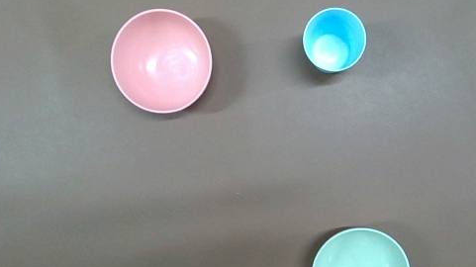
Prompt: So the gripper opens to 33mm. Is the blue bowl at pixel (334, 36) too wide for it?
a. Yes
b. No
Response: a

Prompt: With the gripper camera fixed, should the blue bowl at pixel (334, 36) be shifted right or left to centre it horizontally?
a. right
b. left
Response: b

